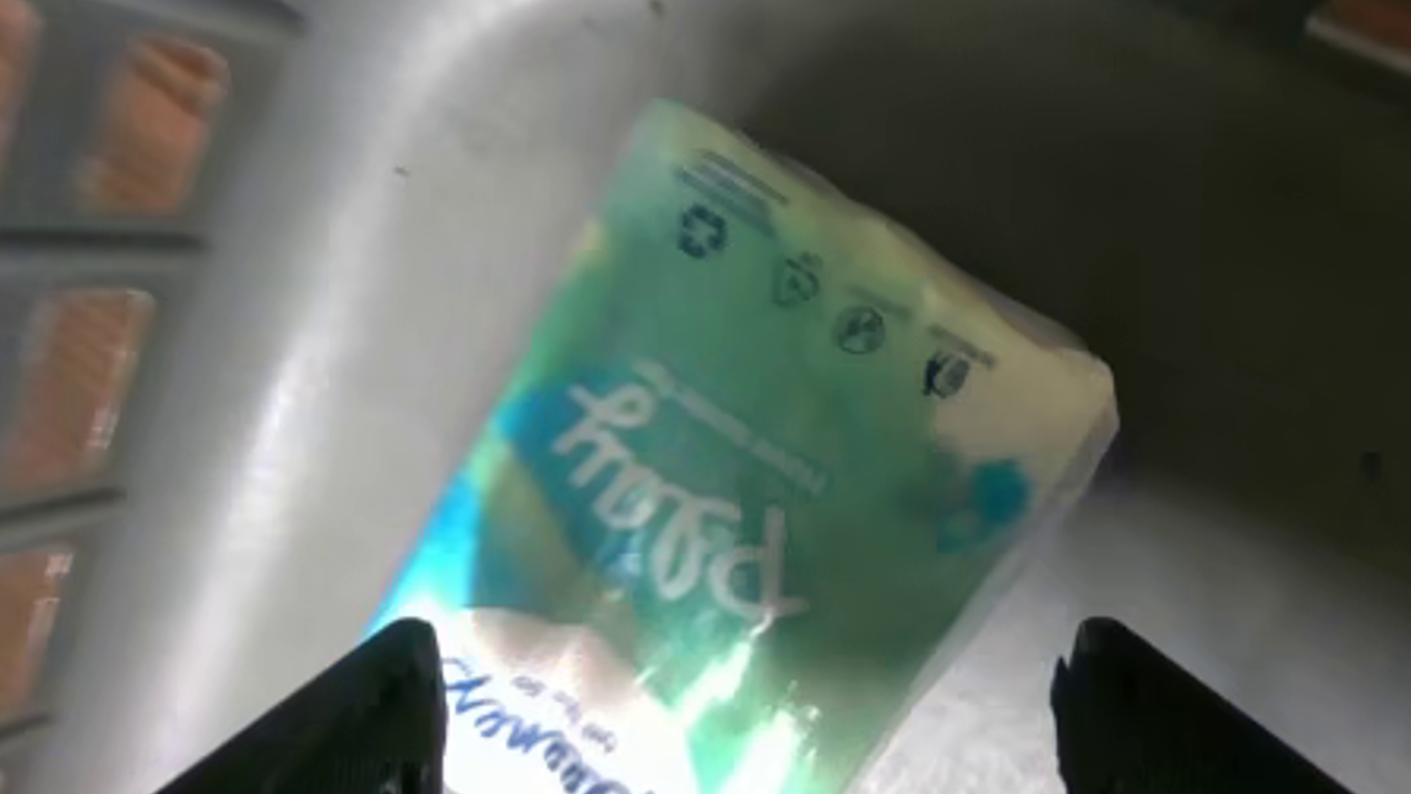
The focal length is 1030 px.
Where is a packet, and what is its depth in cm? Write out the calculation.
Location: (792, 434)
Opposite edges: (495, 418), (932, 673)
Span in the image = sqrt((932 - 495)**2 + (673 - 418)**2) = 506 px
Actual span ~ 4.8 cm
Distance from the camera = focal length * actual span / span in the image = 1030 * 4.8 / 506 = 9.8 cm
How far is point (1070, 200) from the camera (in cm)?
11.3
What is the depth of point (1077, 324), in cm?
11.4
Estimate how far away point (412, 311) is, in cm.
13.4
